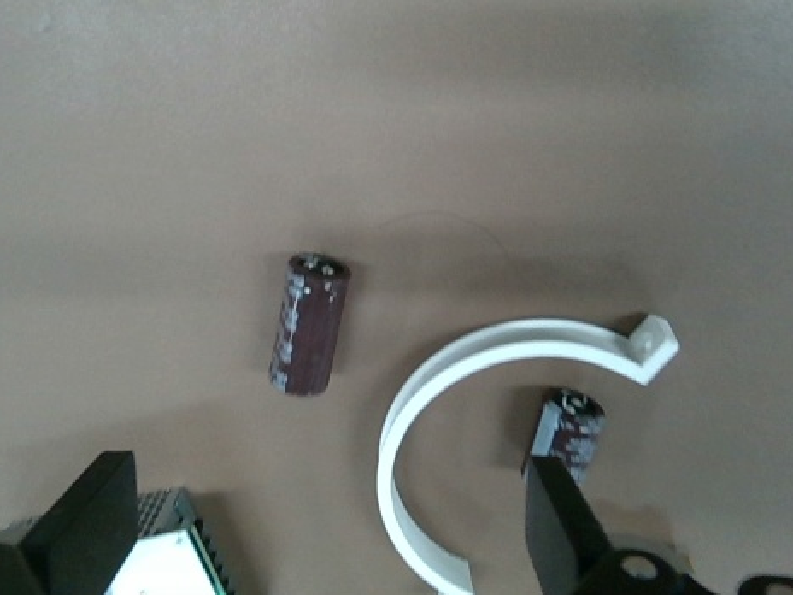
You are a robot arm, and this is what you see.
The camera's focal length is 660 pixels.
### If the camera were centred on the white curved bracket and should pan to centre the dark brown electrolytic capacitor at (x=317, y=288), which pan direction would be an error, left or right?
right

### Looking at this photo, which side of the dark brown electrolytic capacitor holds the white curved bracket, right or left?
right

